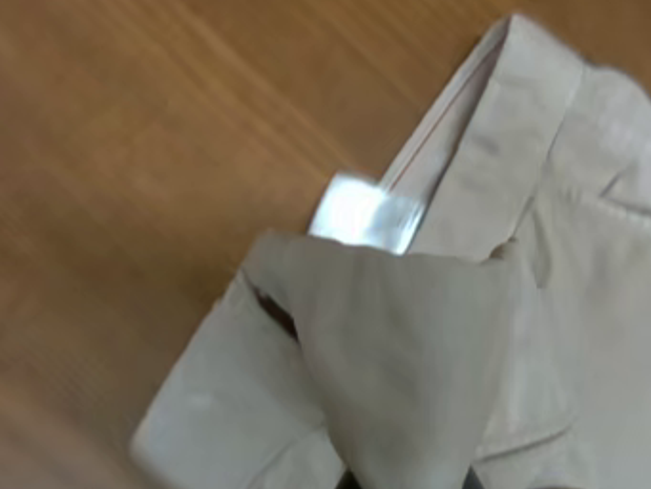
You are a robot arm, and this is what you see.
- I'm wondering how far the spot at (235, 6) is from the spot at (88, 190).
Options: 10.4 centimetres | 41.5 centimetres | 82.9 centimetres | 20.8 centimetres
- 10.4 centimetres
- Roughly how far is the spot at (81, 214) from the spot at (83, 249) in the actual scene in cm?
- 1.4 centimetres
- Is the spot at (83, 249) more than 44 centimetres from where the picture was taken?
Options: Yes | No
- No
- Estimate depth: the spot at (191, 18).
Options: 17.5 centimetres | 29.0 centimetres
- 29.0 centimetres
